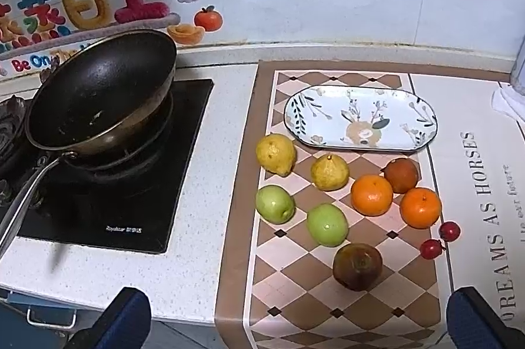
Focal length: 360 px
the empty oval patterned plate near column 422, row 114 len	28.3 cm.
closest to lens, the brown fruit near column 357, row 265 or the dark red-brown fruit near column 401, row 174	The brown fruit.
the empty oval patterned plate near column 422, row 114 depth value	63.8 cm.
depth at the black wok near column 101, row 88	64.2 cm.
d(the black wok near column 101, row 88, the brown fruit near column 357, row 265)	59.4 cm.
